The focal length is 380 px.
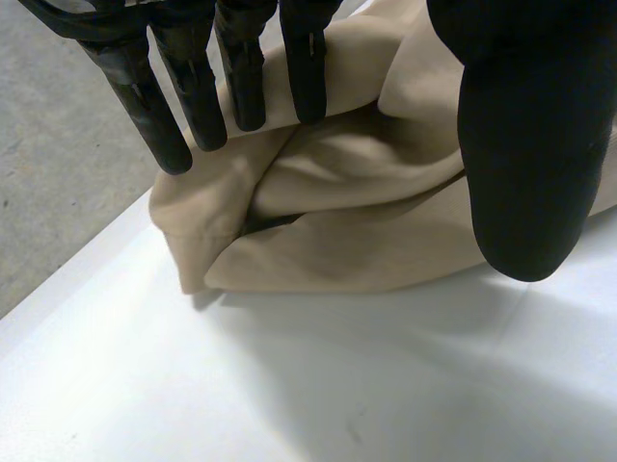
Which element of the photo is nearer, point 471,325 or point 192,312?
point 471,325

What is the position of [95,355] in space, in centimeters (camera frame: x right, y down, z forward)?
(-13.9, 7.9, 24.5)

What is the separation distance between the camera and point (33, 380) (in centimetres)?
26.9

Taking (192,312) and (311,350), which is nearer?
(311,350)

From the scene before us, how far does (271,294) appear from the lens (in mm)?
196

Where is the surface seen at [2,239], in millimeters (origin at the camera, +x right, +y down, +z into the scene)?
(-383, 6, 468)

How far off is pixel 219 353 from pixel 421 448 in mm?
105

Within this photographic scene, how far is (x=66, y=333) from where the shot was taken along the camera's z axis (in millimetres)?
303

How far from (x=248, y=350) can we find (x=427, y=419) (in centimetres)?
8.6

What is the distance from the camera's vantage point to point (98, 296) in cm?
32.6

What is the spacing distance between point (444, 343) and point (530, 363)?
26mm

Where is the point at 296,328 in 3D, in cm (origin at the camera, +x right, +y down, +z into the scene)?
(-0.6, 4.2, 16.7)

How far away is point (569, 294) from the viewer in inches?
4.58

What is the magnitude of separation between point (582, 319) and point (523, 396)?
29 mm

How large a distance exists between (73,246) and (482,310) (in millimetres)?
542

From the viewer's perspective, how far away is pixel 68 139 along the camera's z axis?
1.621 ft

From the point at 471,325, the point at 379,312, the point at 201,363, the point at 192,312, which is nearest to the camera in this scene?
the point at 471,325

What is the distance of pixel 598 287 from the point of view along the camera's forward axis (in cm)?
11.3

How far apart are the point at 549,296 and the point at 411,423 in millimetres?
60

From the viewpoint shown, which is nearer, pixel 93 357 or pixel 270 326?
pixel 270 326

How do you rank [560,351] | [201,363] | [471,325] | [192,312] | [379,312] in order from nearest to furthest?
[560,351]
[471,325]
[379,312]
[201,363]
[192,312]

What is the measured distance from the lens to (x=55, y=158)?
488 millimetres

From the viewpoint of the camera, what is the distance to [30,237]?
485mm
